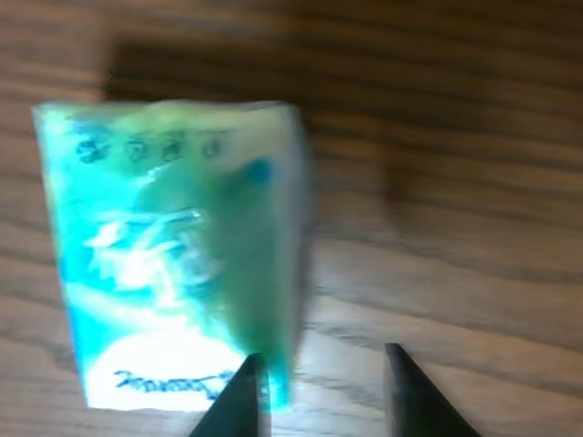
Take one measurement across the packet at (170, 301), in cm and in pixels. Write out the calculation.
True size ≈ 6.9 cm
Endpoints: (170, 101), (170, 410)
Size in the image = 410 − 101 = 309 px
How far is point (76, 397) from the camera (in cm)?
14.1
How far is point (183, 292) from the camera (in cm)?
9.3
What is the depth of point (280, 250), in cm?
9.7
